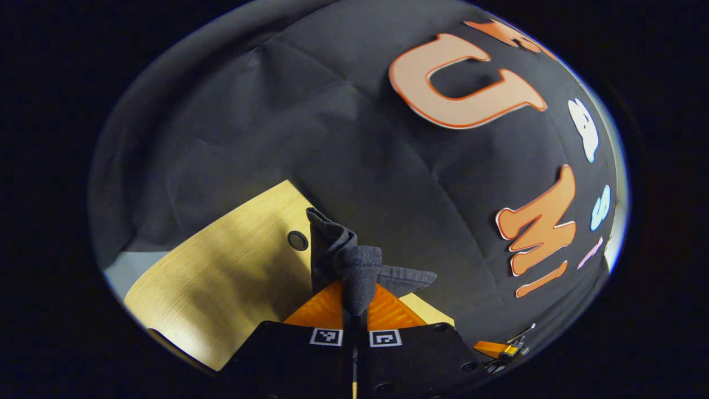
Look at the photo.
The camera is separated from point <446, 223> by 17.5 in.
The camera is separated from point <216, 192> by 19.9 in.
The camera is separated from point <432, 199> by 17.1 in.
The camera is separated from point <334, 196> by 22.0 in.
